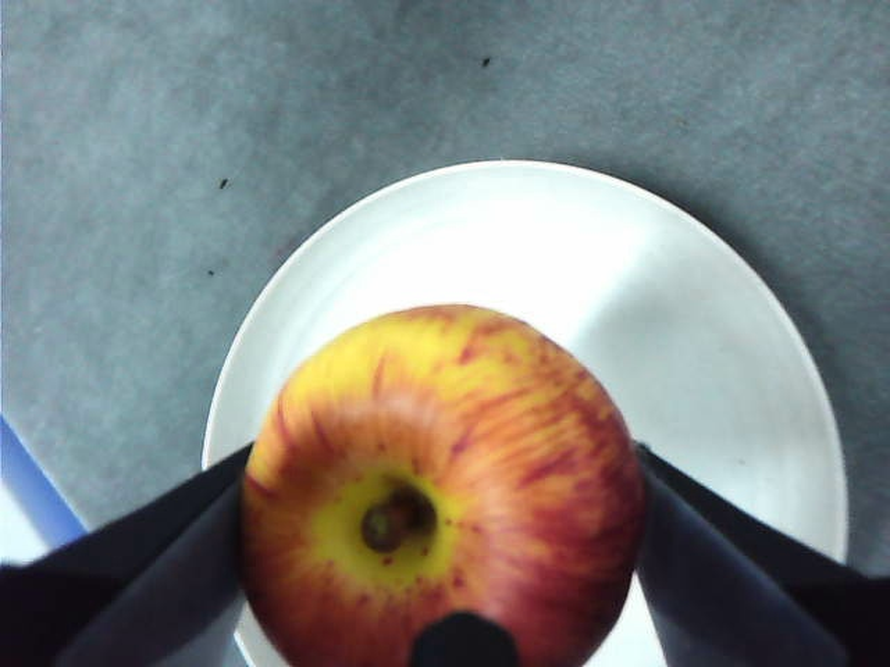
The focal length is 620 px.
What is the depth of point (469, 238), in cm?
22.1
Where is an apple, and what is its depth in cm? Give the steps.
Pixel: (442, 468)
Edges: (244, 485), (643, 485)
Span in pixels = 643 - 244 = 399 px
True span ≈ 6.5 cm
Distance from the camera = focal length · true span / span in pixels = 620 · 6.5 / 399 = 10.1 cm
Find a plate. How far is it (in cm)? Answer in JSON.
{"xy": [566, 249], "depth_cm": 21.3}
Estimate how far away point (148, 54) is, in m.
0.294
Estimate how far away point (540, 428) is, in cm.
9.1
